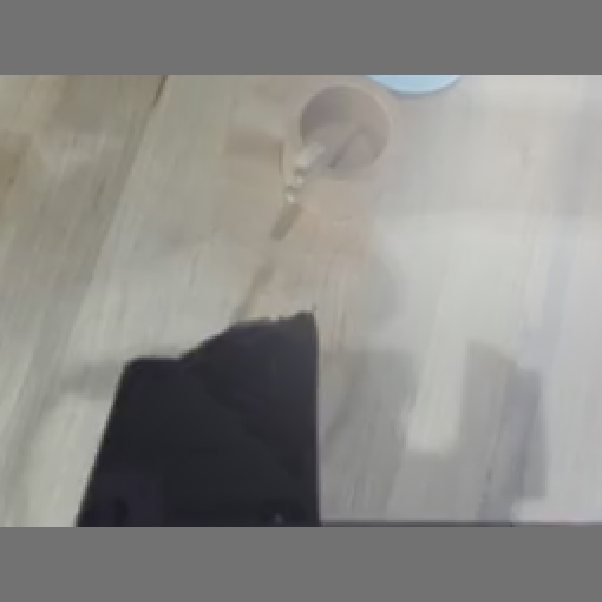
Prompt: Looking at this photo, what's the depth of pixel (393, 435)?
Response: ~36.6 centimeters

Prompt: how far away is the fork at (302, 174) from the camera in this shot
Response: ~34.2 centimeters

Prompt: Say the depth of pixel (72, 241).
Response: ~37.5 centimeters

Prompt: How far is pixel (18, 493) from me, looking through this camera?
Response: ~35.1 centimeters

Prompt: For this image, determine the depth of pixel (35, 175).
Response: ~38.0 centimeters

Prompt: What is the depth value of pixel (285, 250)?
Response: ~38.0 centimeters

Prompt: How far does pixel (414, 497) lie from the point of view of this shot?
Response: ~36.1 centimeters

